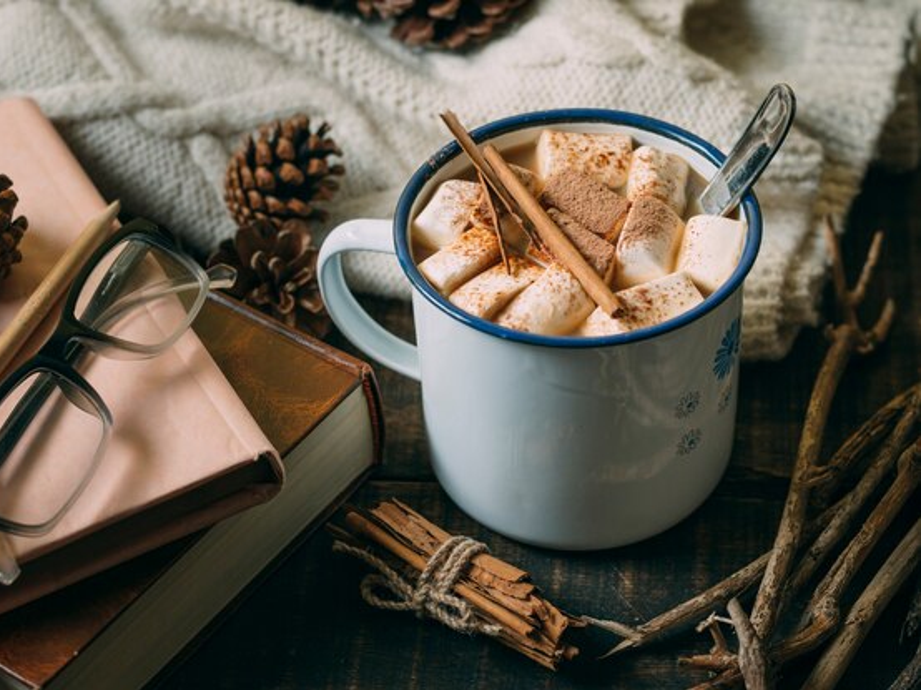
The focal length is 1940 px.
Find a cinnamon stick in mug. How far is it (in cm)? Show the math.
Position in the image: (554, 235)
Opposite edges: (484, 147), (617, 315)
Size in the image = sqrt((617 - 484)^2 + (315 - 147)^2) = 214 px
Physical size ≈ 5.6 cm
Distance = focal length * physical size / size in the image = 1940 * 5.6 / 214 = 50.8 cm
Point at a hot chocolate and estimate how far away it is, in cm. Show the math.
Position in the image: (602, 230)
Opposite edges: (416, 250), (745, 230)
Size in the image = sqrt((745 - 416)^2 + (250 - 230)^2) = 330 px
Physical size ≈ 8.7 cm
Distance = focal length * physical size / size in the image = 1940 * 8.7 / 330 = 51.1 cm
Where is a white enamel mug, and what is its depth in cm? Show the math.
Position in the image: (561, 393)
Opposite edges: (394, 216), (697, 506)
Size in the image = sqrt((697 - 394)^2 + (506 - 216)^2) = 419 px
Physical size ≈ 11.1 cm
Distance = focal length * physical size / size in the image = 1940 * 11.1 / 419 = 51.4 cm
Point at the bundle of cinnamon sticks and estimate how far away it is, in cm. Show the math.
Position in the image: (476, 582)
Opposite edges: (349, 509), (576, 649)
Size in the image = sqrt((576 - 349)^2 + (649 - 509)^2) = 267 px
Physical size ≈ 7.2 cm
Distance = focal length * physical size / size in the image = 1940 * 7.2 / 267 = 52.3 cm
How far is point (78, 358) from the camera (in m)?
0.516
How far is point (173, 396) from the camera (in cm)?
51.2
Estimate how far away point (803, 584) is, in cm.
52.0
